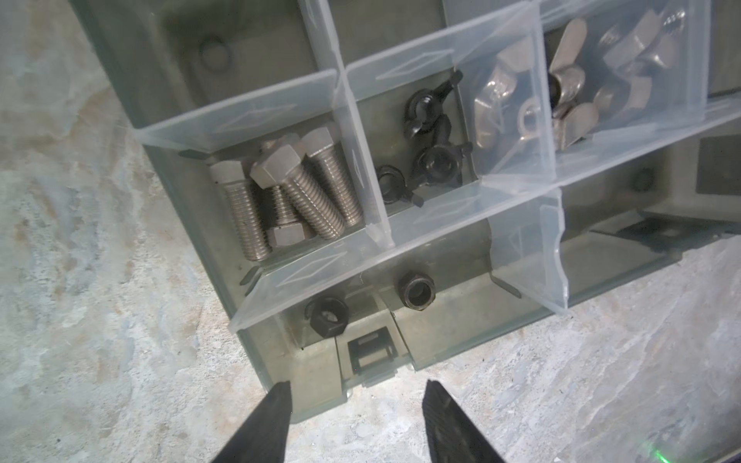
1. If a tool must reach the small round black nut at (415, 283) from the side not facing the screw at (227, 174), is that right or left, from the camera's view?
right
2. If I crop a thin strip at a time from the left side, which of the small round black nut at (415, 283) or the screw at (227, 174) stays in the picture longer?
the small round black nut
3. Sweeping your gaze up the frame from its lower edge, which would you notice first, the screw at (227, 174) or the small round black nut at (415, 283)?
the small round black nut
